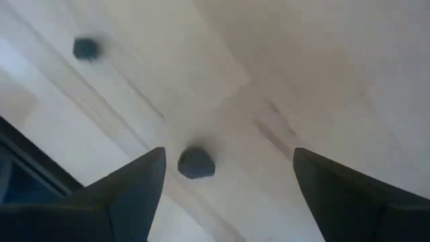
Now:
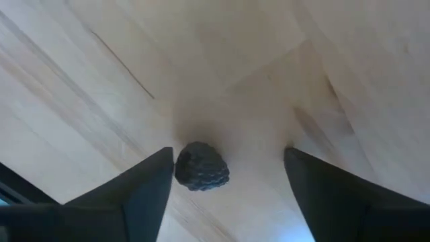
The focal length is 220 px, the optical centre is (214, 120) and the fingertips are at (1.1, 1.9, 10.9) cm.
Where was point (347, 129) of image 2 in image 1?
[290, 132]
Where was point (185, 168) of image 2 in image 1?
[183, 163]
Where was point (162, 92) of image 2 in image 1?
[171, 116]
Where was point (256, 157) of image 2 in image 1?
[234, 154]
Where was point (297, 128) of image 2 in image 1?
[258, 134]
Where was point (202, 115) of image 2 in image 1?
[197, 129]
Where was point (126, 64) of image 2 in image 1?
[150, 101]
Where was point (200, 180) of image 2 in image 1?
[194, 172]
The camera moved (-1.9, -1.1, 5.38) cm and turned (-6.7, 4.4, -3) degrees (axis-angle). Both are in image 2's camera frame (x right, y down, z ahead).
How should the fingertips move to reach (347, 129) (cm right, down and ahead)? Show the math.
In image 1: (290, 132)
Lens distortion: small
Without the rotation = (290, 132) rotated by (6.7, -4.4, 3) degrees = (271, 110)
Disparity in x = 271 − 347 = -76 px
Pixels from centre = 271 − 214 = 57 px
Depth = (focal length × move right − pixels from centre × move ahead) / disparity = (220 × (-1.9) − 57 × 5.38) / (-76) = (-418 − 306.66) / (-76) = -724.66 / (-76) = 9.5 cm
Right of the camera = (x − centre x) × depth / focal length = (347 − 214) × 9.5 / 220 = 5.7 cm
Down from the camera = (y − centre y) × depth / focal length = (129 − 120) × 9.5 / 220 = 0.4 cm
Offset = (right, down, depth) − fingertips = (5.7, 0.4, 9.5) − (1.1, 1.9, 10.9) = (4.6, -1.5, -1.4) cm
Between the fingers? no
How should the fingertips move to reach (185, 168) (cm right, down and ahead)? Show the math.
In image 1: (183, 163)
Lens distortion: small
Without the rotation = (183, 163) rotated by (6.7, -4.4, 3) degrees = (165, 135)
Disparity in y = 135 − 168 = -33 px
Pixels from centre = 135 − 120 = 15 px
Depth = (focal length × move down − pixels from centre × move ahead) / disparity = (220 × (-1.1) − 15 × 5.38) / (-33) = (-242 − 80.7) / (-33) = -322.7 / (-33) = 9.8 cm
Right of the camera = (x − centre x) × depth / focal length = (185 − 214) × 9.8 / 220 = -1.3 cm
Down from the camera = (y − centre y) × depth / focal length = (168 − 120) × 9.8 / 220 = 2.1 cm
Offset = (right, down, depth) − fingertips = (-1.3, 2.1, 9.8) − (1.1, 1.9, 10.9) = (-2.4, 0.2, -1.1) cm
Between the fingers? maybe
